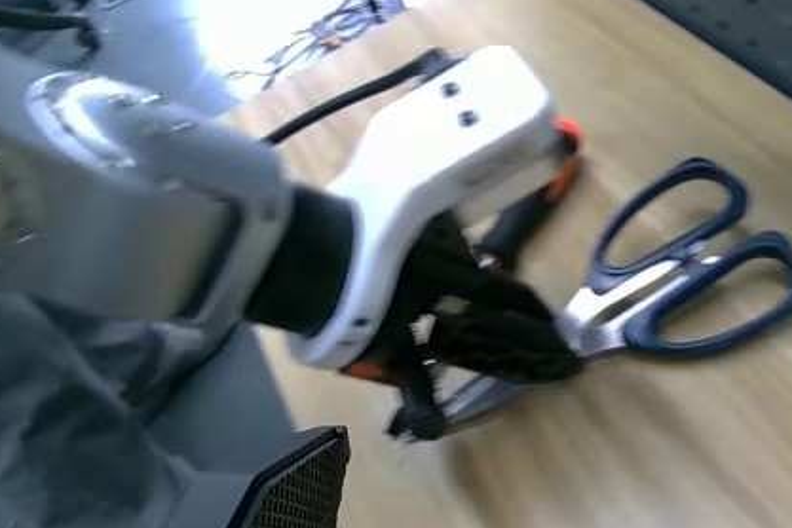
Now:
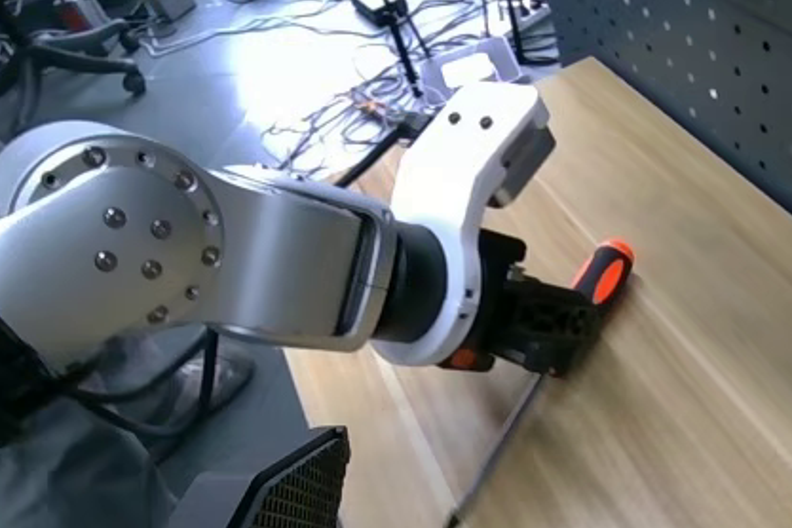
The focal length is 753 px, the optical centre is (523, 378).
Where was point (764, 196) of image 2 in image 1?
[725, 59]
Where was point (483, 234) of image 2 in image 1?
moved
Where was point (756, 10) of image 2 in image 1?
out of view
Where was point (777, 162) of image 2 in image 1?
[736, 17]
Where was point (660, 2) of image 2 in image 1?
out of view
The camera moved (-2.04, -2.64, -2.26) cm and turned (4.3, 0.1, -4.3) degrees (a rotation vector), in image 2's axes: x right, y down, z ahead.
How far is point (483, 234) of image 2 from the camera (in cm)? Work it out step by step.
Same point in image 1: it moved, so can't triangulate
Estimated depth ~ 31.3 cm
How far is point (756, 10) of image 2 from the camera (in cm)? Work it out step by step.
Same point in image 1: out of view, so can't triangulate
Estimated depth ~ 36.6 cm
